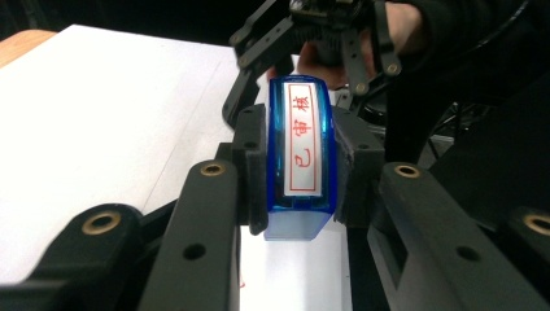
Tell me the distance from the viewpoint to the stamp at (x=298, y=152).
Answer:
approximately 9.7 centimetres
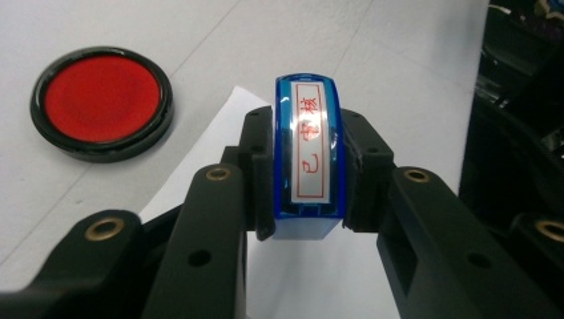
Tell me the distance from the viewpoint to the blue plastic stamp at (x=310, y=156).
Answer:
approximately 9.5 centimetres
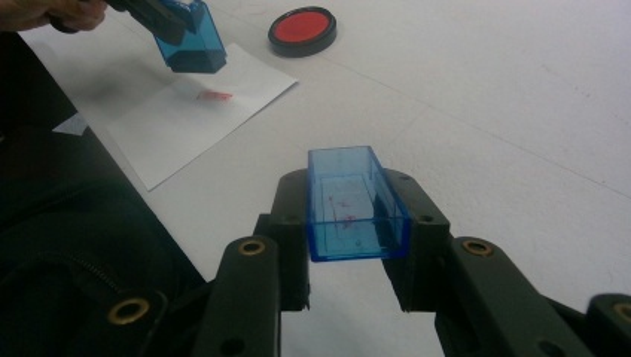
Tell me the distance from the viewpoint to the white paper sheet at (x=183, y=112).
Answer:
approximately 29.4 centimetres
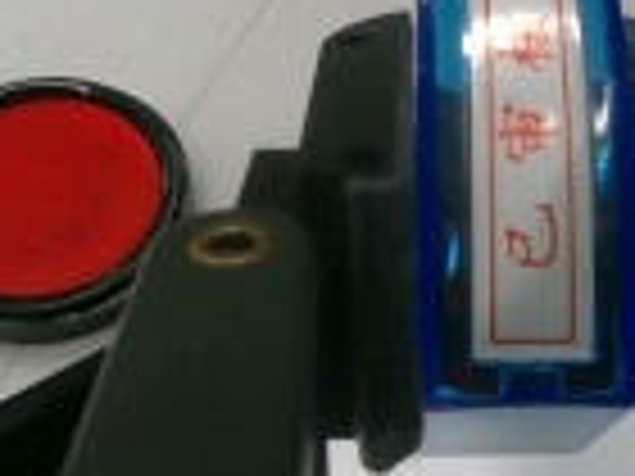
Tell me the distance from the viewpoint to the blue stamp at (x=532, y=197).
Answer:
approximately 9.8 centimetres
